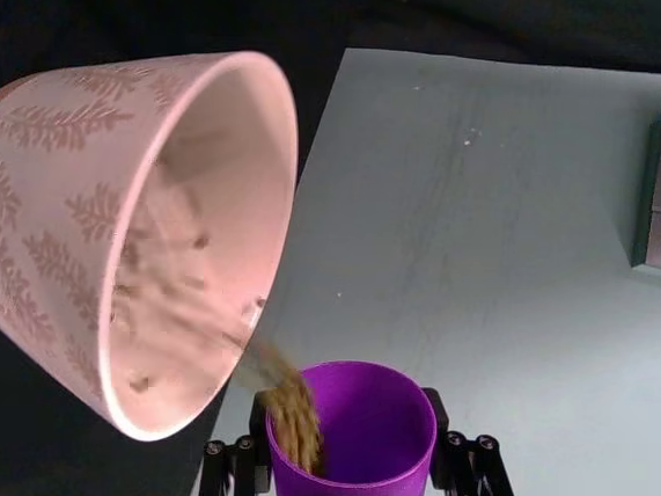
* **the bowl at pixel <43, 182>–the point at <511, 77> distance:** 34.3 inches
* **the bowl at pixel <43, 182> distance from lens:** 4.4 inches
* **depth gap the point at <558, 100> vs the point at <9, 285>:** 27.1 inches
* **camera-to-point at <511, 77> distance:** 32.6 inches
